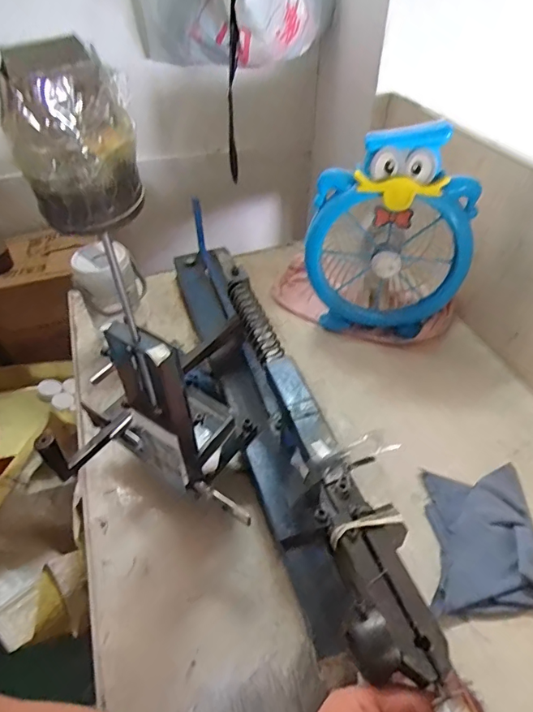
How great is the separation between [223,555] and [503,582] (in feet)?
0.937

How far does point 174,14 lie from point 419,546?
2.882 feet

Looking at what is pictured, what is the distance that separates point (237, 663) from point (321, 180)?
56.0 cm

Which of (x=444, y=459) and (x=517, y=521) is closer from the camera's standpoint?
(x=517, y=521)

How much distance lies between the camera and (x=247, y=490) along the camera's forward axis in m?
0.589

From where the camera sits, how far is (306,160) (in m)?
1.235

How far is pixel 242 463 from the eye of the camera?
1.977ft

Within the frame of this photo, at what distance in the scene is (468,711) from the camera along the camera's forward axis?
296mm

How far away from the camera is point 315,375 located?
689 mm

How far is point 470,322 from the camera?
730 mm

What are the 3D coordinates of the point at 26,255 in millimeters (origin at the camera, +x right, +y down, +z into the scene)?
(-565, -237, 1086)

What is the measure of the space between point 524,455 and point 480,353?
0.174m

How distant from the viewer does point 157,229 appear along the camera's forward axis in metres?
1.251

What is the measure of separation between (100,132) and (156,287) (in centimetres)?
64.7

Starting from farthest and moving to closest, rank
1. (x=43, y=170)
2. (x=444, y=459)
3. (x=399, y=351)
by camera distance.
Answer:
(x=399, y=351), (x=444, y=459), (x=43, y=170)

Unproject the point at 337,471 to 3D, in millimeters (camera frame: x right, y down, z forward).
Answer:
(60, 99, 408)

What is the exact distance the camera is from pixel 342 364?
2.317 ft

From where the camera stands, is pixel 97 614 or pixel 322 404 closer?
pixel 97 614

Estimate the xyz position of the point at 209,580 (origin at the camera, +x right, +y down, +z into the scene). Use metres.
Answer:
(-0.060, 0.237, 0.505)

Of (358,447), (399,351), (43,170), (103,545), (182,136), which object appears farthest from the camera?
(182,136)

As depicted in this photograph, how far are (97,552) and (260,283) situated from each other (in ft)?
1.660

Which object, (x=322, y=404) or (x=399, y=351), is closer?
(x=322, y=404)

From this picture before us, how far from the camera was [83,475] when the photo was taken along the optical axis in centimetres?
61.9
